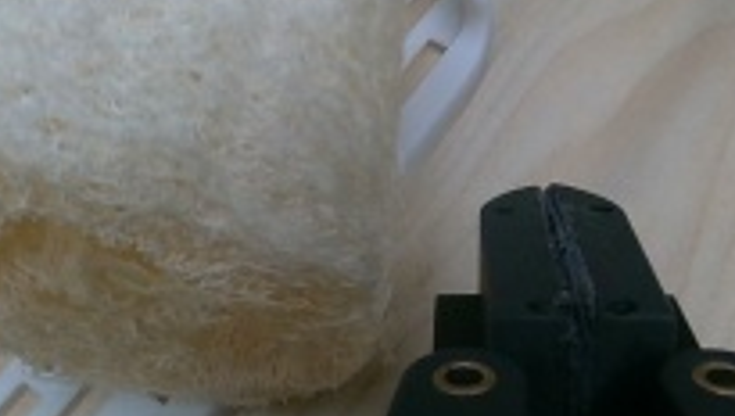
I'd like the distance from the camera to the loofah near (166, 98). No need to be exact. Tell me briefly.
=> 4 inches or so.
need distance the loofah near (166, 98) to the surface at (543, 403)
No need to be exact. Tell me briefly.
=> About 2 inches, straight-line.
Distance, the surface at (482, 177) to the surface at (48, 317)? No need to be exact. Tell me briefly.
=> I get 3 inches.
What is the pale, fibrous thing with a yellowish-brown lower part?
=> A loofah
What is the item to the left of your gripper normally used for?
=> Scrubbing and washing
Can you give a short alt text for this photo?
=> Loofah on white plastic beside a black gripper
